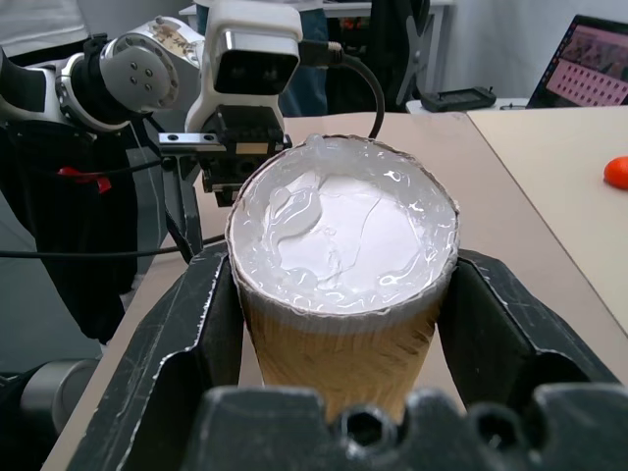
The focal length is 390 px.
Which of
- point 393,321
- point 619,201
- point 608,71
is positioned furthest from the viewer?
point 608,71

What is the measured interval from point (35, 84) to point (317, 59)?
260 millimetres

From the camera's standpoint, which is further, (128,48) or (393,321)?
(128,48)

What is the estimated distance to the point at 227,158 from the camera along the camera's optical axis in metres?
0.225

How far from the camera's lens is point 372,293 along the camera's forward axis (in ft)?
0.252

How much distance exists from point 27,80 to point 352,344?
37.2 cm

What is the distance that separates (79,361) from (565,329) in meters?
0.424

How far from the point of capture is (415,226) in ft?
0.293

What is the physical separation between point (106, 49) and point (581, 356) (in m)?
0.337

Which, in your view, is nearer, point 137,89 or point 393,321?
point 393,321

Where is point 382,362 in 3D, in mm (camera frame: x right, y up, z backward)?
(16, -28, -85)

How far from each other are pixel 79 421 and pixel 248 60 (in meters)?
0.263

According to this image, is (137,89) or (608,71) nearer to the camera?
(137,89)

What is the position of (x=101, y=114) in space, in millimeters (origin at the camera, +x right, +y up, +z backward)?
(-175, 102, -322)

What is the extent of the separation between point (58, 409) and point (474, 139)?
0.610 m

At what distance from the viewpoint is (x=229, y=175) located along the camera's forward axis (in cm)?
23.8

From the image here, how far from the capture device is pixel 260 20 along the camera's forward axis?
0.584 feet

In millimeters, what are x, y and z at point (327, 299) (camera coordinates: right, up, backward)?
(4, -13, -76)

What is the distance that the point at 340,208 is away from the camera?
94mm

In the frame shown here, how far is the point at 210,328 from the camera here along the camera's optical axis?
6.7 cm

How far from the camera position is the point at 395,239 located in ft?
0.288

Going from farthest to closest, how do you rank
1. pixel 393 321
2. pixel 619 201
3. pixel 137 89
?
pixel 619 201, pixel 137 89, pixel 393 321

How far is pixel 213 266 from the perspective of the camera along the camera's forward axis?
86 millimetres
